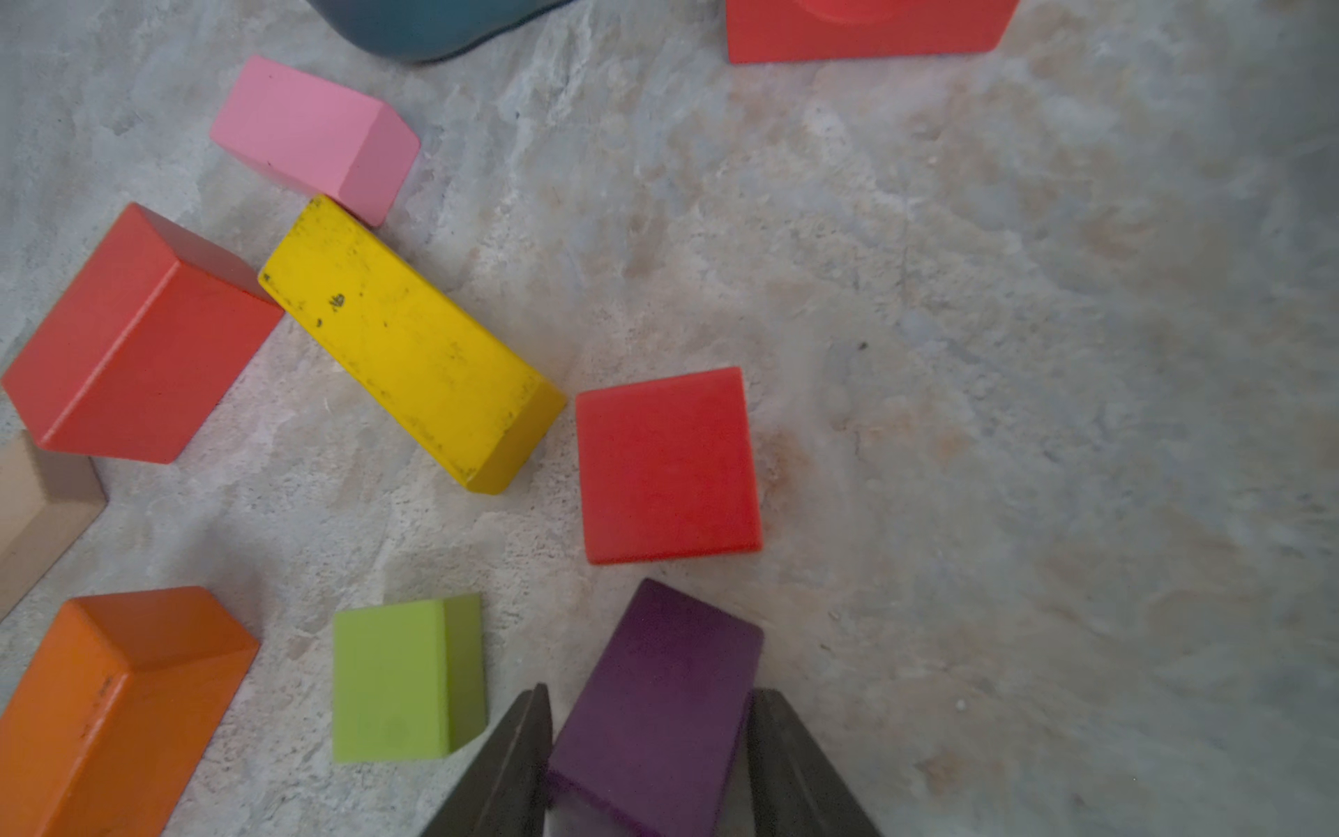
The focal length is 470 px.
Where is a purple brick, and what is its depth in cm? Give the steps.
Position in the image: (648, 739)
Edges: (585, 686), (738, 742)
Span in pixels = √((738 − 585)² + (742 − 686)²) = 163 px
True span ≈ 2.8 cm
Distance = focal length × true span ÷ span in pixels = 470 × 2.8 ÷ 163 = 8.1 cm
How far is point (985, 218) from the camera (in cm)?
10.2
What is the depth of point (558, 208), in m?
0.13
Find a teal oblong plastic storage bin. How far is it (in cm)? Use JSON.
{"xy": [406, 30], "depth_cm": 13.1}
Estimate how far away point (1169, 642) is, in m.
0.09
